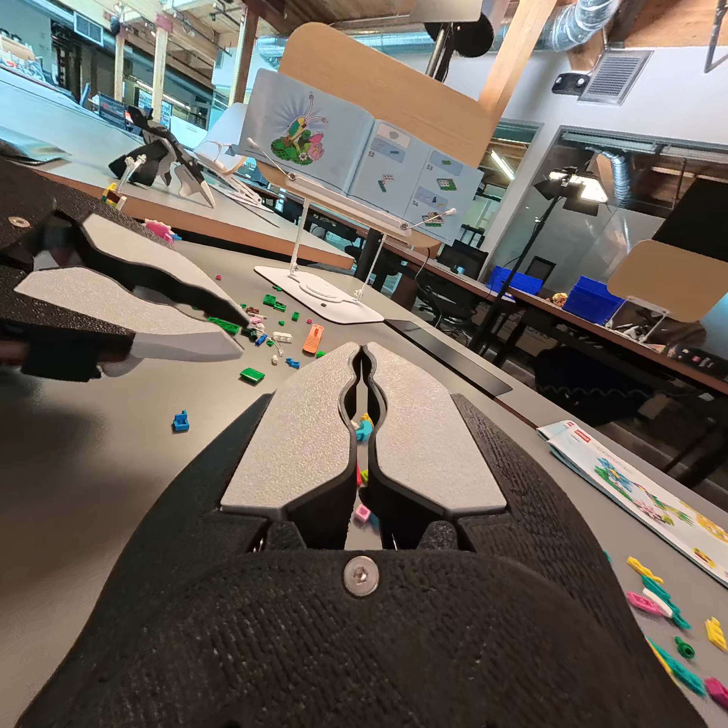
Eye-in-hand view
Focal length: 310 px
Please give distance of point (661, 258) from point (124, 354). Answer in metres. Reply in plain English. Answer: The 3D distance between point (661, 258) and point (124, 354) comes to 1.717 m.
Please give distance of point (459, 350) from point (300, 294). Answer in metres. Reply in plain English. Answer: The 3D distance between point (459, 350) and point (300, 294) comes to 0.330 m.
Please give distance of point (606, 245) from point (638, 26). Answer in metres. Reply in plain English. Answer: The 3D distance between point (606, 245) and point (638, 26) comes to 1.844 m.
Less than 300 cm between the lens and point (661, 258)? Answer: yes
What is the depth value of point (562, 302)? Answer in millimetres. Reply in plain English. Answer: Relative to the camera, point (562, 302) sits at a depth of 1894 mm.
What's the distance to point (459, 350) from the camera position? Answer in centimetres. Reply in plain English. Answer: Point (459, 350) appears at a camera distance of 61.9 cm.
